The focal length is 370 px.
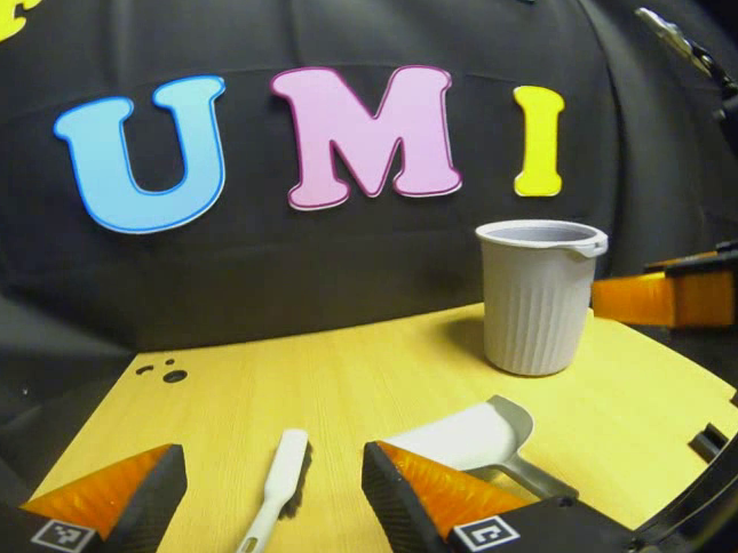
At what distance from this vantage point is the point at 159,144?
53.7 centimetres

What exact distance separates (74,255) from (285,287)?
0.454 m

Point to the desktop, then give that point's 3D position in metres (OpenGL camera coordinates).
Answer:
(219, 405), at (-0.253, -0.262, -0.570)

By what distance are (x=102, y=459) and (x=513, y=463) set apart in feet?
1.871

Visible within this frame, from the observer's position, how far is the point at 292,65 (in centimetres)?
55.3

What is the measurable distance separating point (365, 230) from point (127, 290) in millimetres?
515

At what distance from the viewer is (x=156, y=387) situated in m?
0.622

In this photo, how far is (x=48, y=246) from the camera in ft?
1.726

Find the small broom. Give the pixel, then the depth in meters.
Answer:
[274, 495], 0.317 meters

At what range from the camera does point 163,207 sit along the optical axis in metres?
0.583

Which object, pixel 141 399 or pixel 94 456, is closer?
pixel 94 456

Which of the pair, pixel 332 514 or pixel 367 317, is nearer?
pixel 332 514

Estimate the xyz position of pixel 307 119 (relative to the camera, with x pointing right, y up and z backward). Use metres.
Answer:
(-0.094, 0.323, -0.600)

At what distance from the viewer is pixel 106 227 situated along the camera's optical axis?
0.558m

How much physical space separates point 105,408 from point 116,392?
0.066 metres

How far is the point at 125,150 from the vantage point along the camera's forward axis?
515 millimetres

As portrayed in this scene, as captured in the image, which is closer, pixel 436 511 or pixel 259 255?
pixel 436 511

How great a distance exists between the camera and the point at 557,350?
1.772 ft

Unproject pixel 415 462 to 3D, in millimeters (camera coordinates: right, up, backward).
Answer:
(24, -83, -130)
